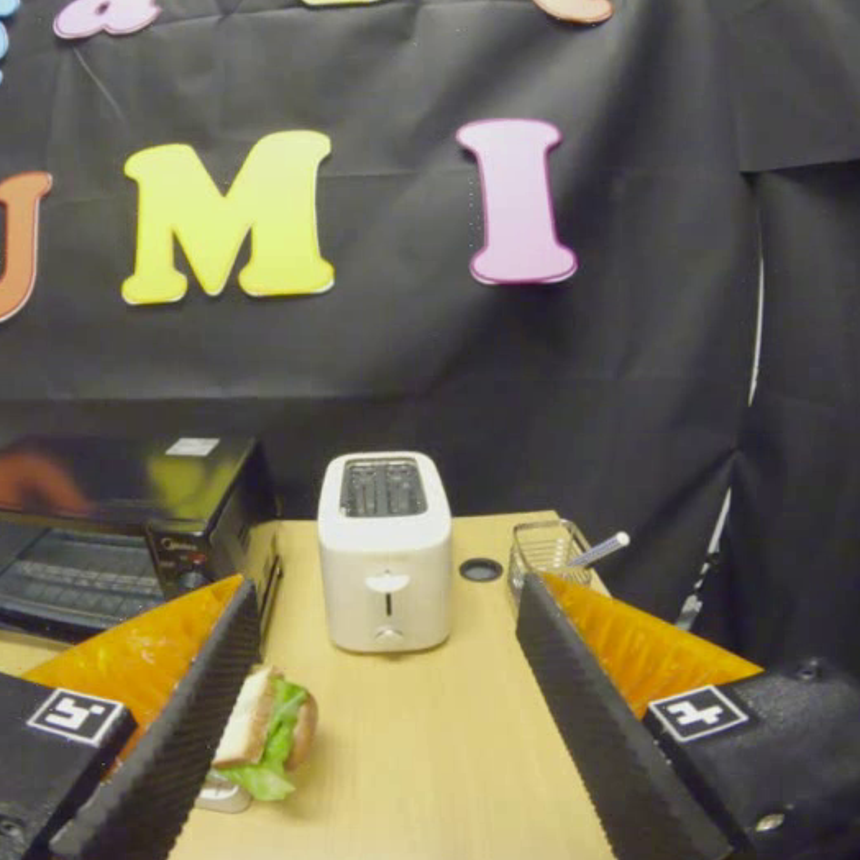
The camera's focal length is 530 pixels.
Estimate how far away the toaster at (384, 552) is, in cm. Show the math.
Physical span ≈ 11.8 cm
Edges: (320, 555), (451, 550)
Span in the image = √((451 − 320)² + (555 − 550)²) = 131 px
Distance = focal length × physical span ÷ span in the image = 530 × 11.8 ÷ 131 = 47.7 cm
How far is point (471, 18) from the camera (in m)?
0.675
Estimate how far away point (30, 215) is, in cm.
74.9
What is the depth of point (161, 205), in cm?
76.9
